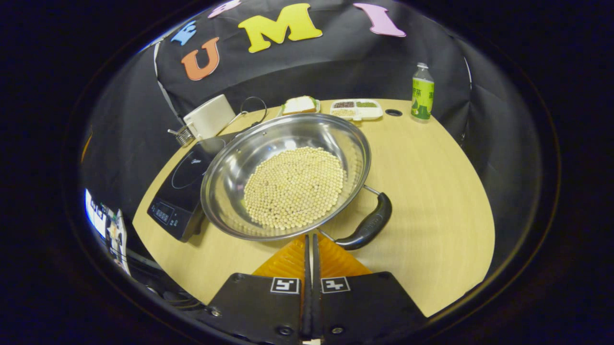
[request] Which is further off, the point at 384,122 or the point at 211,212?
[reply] the point at 384,122
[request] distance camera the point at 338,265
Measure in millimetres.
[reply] 89 mm
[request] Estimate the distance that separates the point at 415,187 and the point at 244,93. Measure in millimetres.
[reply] 847 mm
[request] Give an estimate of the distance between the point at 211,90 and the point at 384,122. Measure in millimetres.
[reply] 884 mm
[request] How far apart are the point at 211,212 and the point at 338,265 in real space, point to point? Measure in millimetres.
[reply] 178 mm
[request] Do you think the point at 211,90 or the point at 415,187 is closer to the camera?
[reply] the point at 415,187
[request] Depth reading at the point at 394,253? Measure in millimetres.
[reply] 153 mm
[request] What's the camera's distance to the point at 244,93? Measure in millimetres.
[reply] 648 mm
